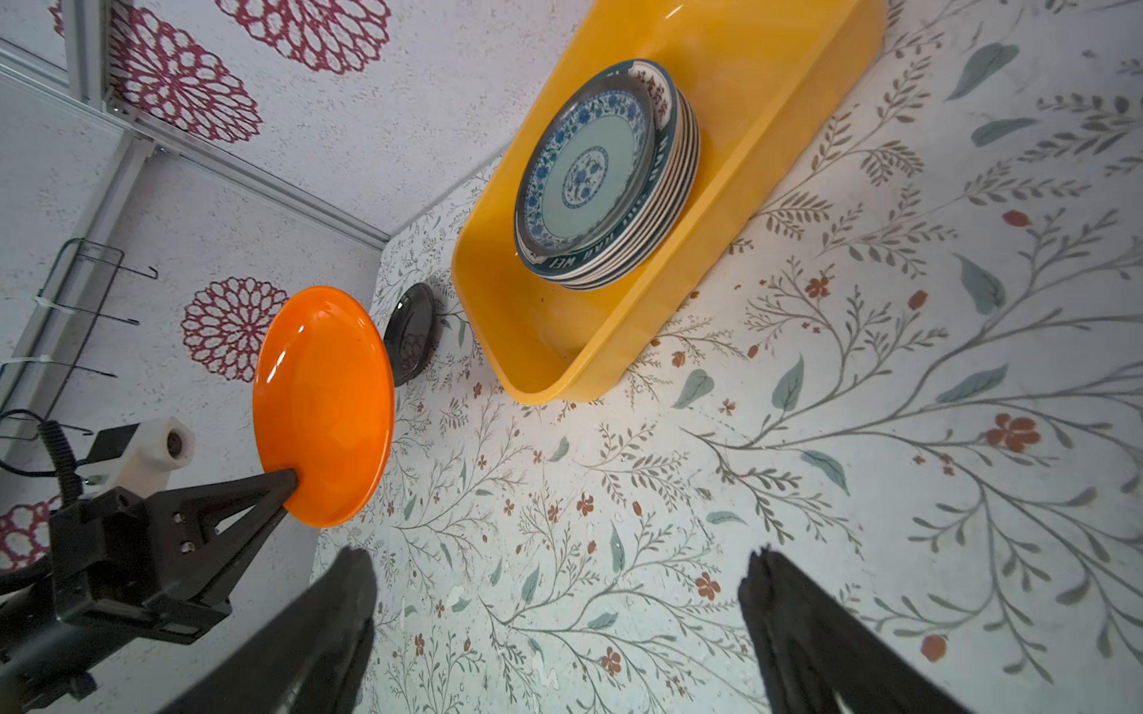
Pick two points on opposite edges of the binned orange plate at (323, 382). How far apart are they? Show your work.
Actual size ≈ 15.7 cm
Edge pixels: (323, 287), (323, 526)
Size in the image = 526 - 287 = 239 px
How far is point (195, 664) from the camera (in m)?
0.579
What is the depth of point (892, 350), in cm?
21.1
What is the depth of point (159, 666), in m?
0.553
